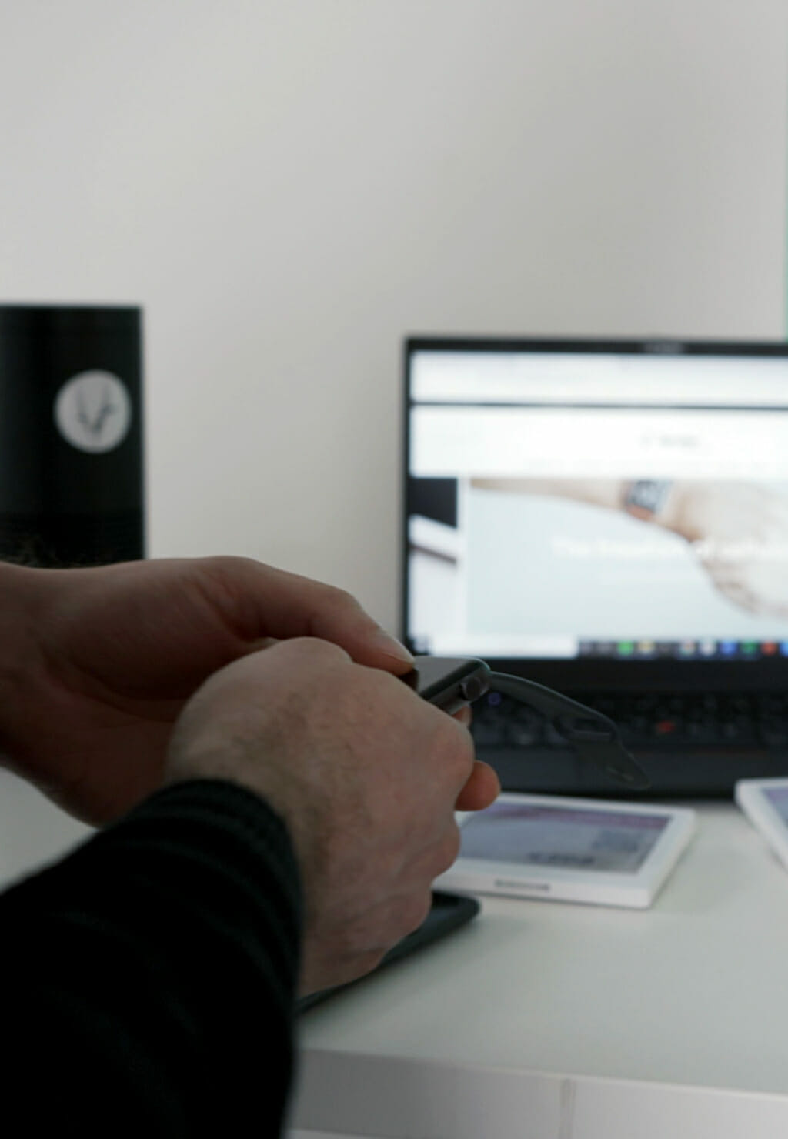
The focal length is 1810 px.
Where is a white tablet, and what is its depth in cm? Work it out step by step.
Location: (569, 849)
Opposite edges: (459, 853), (685, 846)
Span in pixels = sqrt((685 - 459)^2 + (853 - 846)^2) = 226 px
Actual span: about 11.5 cm
Distance from the camera = focal length * actual span / span in pixels = 1810 * 11.5 / 226 = 92.1 cm
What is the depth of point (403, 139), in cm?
127.2
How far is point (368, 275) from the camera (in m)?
1.29
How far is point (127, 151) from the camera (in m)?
1.28
